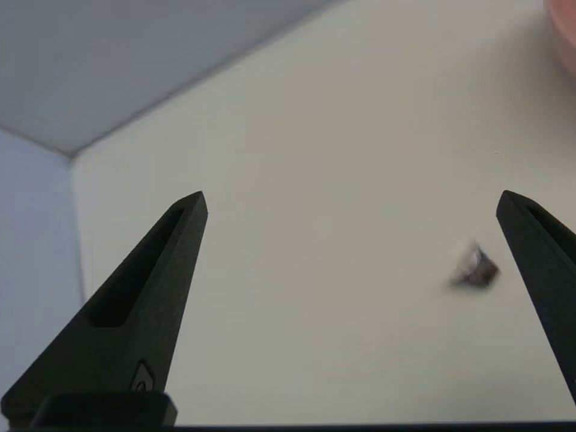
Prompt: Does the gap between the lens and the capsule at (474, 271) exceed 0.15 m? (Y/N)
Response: Y.

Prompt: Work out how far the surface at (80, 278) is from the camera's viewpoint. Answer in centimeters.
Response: About 45.4 cm.

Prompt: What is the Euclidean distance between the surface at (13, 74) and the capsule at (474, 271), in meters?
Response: About 0.457 m.

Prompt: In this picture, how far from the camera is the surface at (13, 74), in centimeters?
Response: About 39.9 cm.

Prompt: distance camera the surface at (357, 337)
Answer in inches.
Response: About 12.4 in.

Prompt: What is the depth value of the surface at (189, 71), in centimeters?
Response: About 45.2 cm.

